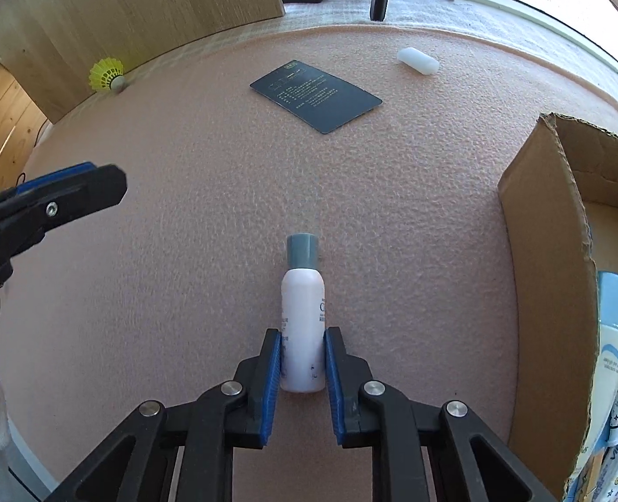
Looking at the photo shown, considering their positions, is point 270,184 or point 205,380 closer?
point 205,380

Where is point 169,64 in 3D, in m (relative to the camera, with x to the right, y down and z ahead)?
(-0.176, -0.245, 0.253)

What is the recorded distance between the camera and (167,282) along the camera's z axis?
0.493 feet

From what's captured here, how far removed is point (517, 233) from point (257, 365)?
0.135m

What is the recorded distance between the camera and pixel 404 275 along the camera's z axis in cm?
12.6

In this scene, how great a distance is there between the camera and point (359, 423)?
63 millimetres

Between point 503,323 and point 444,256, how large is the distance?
0.159 feet

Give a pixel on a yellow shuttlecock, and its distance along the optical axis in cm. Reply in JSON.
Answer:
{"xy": [107, 74], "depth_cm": 24.5}

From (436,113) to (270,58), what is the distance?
0.157 meters

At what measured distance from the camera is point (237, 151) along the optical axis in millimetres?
170

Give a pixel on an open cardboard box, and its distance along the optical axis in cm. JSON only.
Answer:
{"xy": [533, 243], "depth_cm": 9.2}

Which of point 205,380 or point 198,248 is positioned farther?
point 198,248

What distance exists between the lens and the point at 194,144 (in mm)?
182

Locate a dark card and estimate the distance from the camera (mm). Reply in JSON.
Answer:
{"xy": [316, 96], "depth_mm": 173}

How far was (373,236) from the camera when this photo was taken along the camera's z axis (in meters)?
0.135

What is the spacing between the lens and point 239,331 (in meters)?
0.132

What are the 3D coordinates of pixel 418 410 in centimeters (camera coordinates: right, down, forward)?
(3.4, 4.8, 6.7)

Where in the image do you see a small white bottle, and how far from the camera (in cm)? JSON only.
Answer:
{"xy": [303, 313], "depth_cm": 11.1}

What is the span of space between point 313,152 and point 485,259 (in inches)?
4.55

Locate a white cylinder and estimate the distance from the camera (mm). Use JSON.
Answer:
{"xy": [417, 60], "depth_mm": 161}

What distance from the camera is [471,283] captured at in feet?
0.387

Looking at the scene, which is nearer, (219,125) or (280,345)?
(280,345)
